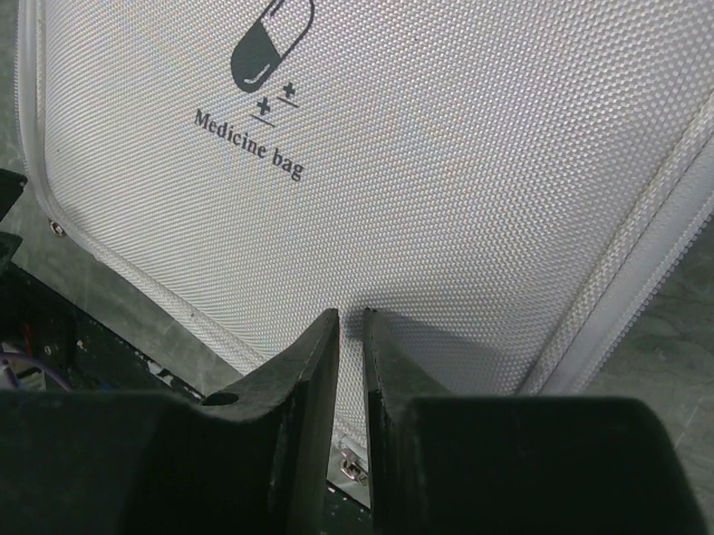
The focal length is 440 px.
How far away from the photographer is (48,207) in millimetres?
212

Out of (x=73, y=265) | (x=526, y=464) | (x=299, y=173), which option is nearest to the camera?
(x=526, y=464)

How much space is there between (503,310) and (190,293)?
130 millimetres

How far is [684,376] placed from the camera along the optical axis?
0.606ft

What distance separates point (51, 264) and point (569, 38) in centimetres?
46.9

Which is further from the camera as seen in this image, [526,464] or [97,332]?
[97,332]

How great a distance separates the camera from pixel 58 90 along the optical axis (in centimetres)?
18.9

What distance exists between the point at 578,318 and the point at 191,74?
5.89 inches

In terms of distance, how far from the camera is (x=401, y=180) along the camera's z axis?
12.9 cm

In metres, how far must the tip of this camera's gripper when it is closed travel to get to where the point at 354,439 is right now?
0.049

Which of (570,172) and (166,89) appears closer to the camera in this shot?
(570,172)

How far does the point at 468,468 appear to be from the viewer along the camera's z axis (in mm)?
30

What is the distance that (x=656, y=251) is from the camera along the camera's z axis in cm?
10.1

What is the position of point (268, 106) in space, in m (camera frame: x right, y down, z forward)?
(-0.032, -0.053, 0.144)

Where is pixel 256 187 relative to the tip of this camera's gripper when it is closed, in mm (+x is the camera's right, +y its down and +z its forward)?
(-33, -46, 6)

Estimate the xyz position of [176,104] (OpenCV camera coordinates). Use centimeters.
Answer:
(-7.0, -6.0, 16.2)

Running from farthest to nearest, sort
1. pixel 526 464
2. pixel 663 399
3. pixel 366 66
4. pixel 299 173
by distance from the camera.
pixel 663 399, pixel 299 173, pixel 366 66, pixel 526 464

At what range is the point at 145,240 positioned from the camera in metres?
0.189

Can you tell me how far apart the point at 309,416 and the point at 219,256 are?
0.102m

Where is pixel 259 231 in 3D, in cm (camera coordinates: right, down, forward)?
(-3.9, -1.2, 16.0)

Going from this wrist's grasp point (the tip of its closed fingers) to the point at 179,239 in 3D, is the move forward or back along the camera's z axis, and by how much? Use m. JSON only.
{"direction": "forward", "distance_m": 0.031}

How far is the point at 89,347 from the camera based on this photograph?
407 mm

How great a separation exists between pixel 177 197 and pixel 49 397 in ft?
0.503

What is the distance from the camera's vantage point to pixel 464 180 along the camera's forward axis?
119 mm

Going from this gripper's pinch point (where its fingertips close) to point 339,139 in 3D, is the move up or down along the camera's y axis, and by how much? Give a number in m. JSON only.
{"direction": "up", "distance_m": 0.057}

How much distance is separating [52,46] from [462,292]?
0.198 metres
